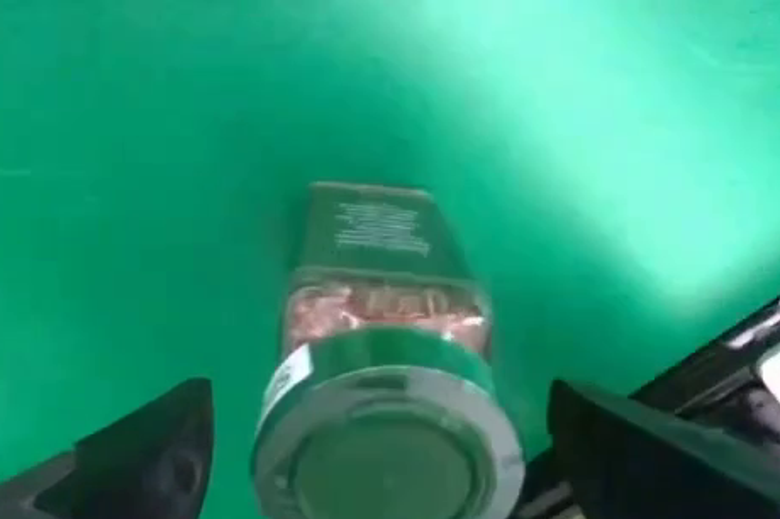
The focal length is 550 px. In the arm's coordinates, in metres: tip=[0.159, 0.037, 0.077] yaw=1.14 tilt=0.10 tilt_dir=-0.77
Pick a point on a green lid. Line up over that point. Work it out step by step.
Green lid: pixel (384, 455)
Where the gripper would land: (385, 401)
Offset right in the image ≈ -0.001 m
Offset up in the image ≈ 0.006 m, after correcting for the viewing angle (in raw pixels, the point is below the landing spot)
Image right, in the arm's axes = (cos(yaw), sin(yaw)) = (cos(1.14), sin(1.14)) = (0.418, 0.909)
Image up, in the arm's axes = (-sin(yaw), cos(yaw)) = (-0.909, 0.418)
Move = offset right * image right + offset up * image up = -0.001 * (0.418, 0.909) + 0.006 * (-0.909, 0.418) = (-0.006, 0.002) m
New position = tip + move = (0.159, 0.037) + (-0.006, 0.002) = (0.153, 0.039) m
Length of the move = sqrt((-0.006)^2 + 0.002^2) = 0.006 m
Lined up before moving (within 0.02 m)? 0.006 < 0.02, so yes
